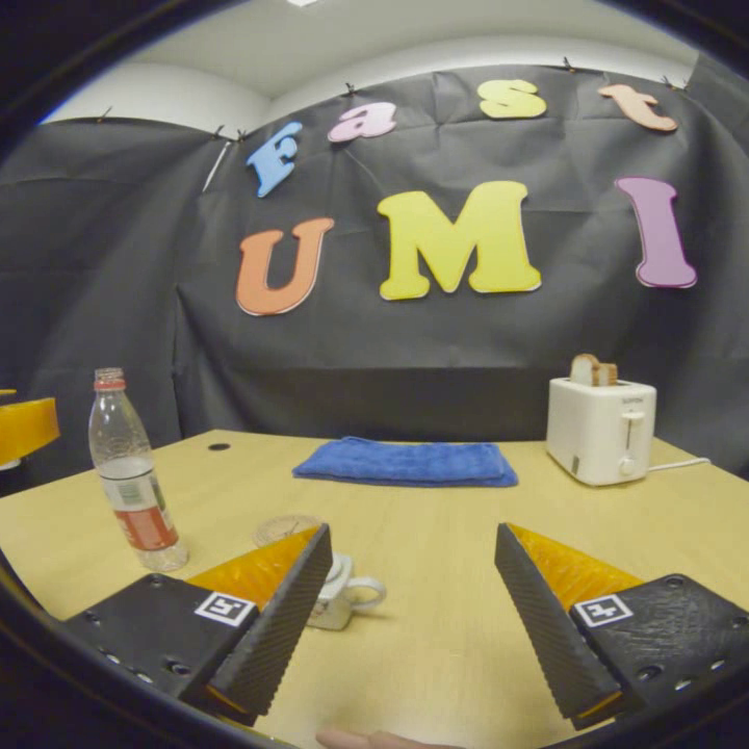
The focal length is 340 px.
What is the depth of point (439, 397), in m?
0.716
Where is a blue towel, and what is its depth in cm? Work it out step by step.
Pixel: (362, 461)
Edge pixels: (309, 458), (511, 467)
Apparent span = √((511 - 309)² + (467 - 458)²) = 202 px
Actual span ≈ 33.8 cm
Depth = focal length × actual span / apparent span = 340 × 33.8 / 202 = 56.9 cm
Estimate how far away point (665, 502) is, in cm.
34.5
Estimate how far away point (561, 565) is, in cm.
10.0
